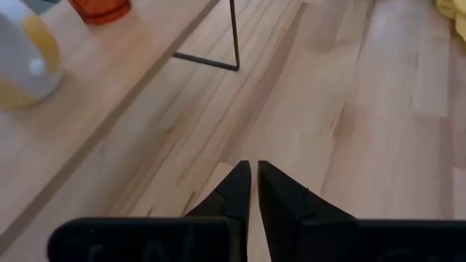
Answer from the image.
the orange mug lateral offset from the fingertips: 0.158 m to the left
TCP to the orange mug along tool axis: 0.187 m
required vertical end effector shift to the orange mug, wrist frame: 0.093 m up
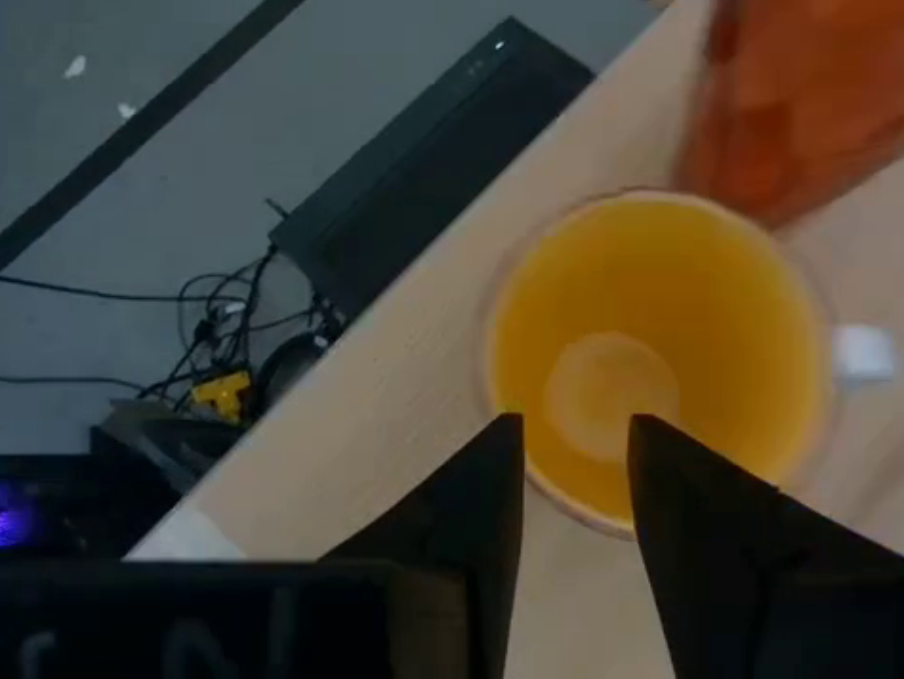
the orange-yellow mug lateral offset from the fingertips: 0.026 m to the right
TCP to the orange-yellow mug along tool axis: 0.075 m
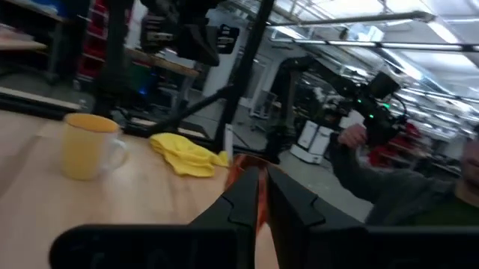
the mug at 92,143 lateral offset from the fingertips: 0.264 m to the left
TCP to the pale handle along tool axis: 0.318 m
